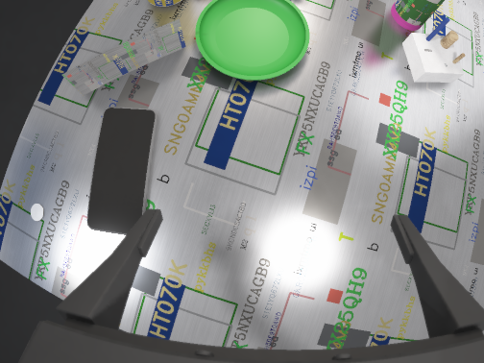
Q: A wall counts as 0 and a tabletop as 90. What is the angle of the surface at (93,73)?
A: Approx. 0°
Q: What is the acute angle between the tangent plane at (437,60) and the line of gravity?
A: Approx. 90°
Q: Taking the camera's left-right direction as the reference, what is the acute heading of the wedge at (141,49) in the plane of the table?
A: Approx. 26°
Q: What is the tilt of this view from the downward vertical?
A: Approx. 8°
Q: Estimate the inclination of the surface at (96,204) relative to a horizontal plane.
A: Approx. 0°
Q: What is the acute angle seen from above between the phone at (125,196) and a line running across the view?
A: Approx. 86°
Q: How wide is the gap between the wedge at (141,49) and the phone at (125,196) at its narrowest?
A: Approx. 4 cm
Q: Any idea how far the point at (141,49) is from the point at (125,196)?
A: Approx. 17 cm
